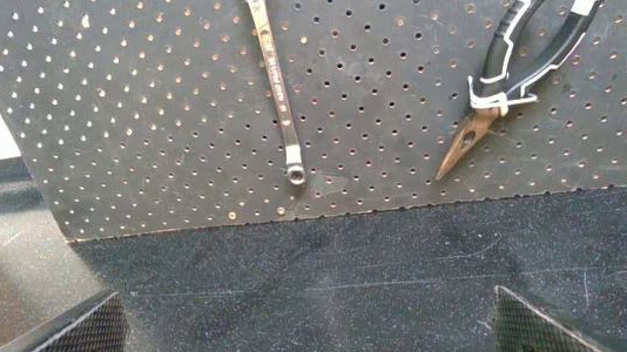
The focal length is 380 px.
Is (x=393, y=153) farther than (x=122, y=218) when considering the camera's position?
No

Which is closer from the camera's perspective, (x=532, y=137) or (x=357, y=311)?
(x=357, y=311)

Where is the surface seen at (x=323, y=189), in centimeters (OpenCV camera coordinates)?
(0.9, 1.3, 36.7)

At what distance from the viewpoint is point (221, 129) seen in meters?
0.348

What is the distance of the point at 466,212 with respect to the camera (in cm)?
34.8

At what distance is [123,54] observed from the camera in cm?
32.4

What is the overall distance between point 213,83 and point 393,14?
161mm

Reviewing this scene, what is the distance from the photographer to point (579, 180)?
34.2 centimetres

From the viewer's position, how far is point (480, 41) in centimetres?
30.0

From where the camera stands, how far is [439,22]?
0.296 meters

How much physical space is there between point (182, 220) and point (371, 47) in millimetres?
254

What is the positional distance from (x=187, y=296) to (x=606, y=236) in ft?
1.104

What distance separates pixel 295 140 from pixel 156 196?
0.160 metres

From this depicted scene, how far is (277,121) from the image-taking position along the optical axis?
34.3 centimetres

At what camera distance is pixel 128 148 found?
0.365 m

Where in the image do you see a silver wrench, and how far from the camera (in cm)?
[272, 66], 30.7 cm

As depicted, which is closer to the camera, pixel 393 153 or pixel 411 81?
pixel 411 81

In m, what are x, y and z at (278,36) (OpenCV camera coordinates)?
(-0.029, -0.114, 0.310)
